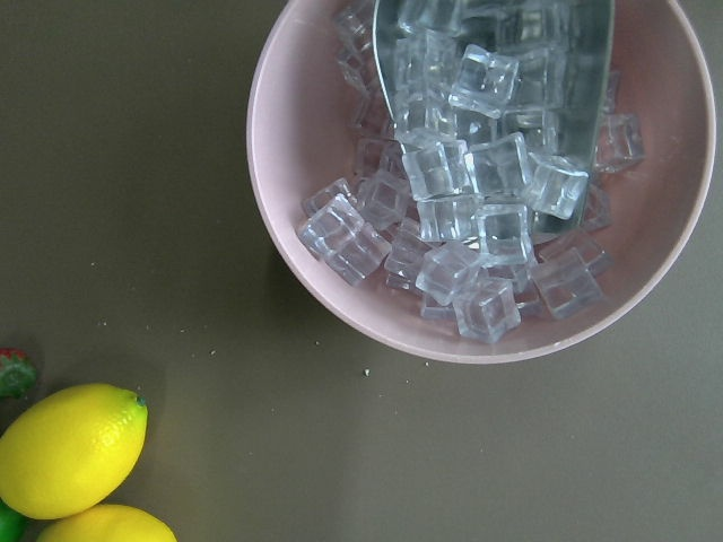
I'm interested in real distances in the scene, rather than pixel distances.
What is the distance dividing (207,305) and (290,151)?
0.413 feet

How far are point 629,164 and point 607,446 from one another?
17.0 centimetres

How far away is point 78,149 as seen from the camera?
343 mm

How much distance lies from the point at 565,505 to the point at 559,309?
14.9cm

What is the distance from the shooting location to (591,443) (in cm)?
31.8

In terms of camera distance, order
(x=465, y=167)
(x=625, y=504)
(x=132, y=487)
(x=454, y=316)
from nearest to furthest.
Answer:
(x=465, y=167), (x=454, y=316), (x=625, y=504), (x=132, y=487)

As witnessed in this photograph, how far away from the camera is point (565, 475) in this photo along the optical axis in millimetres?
320

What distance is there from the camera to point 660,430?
315 mm

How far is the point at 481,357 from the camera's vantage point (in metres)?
0.227

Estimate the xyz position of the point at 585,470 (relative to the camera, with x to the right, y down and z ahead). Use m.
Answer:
(0.136, 0.123, 0.319)

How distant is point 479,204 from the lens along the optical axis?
0.778 feet

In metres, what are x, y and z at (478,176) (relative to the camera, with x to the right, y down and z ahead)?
(0.052, -0.042, 0.236)

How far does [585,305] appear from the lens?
241 millimetres

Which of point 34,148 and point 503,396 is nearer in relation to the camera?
point 503,396

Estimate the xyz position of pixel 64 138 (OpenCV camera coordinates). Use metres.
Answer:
(-0.197, -0.087, 0.344)

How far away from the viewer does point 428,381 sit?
0.326 meters

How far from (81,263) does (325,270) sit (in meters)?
0.185

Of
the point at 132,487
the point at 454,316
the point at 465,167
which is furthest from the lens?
the point at 132,487

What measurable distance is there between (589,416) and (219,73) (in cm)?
31.6

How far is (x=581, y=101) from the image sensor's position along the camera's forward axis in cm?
23.0

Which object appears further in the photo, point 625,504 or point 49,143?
point 49,143

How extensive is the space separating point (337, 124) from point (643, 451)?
269 mm
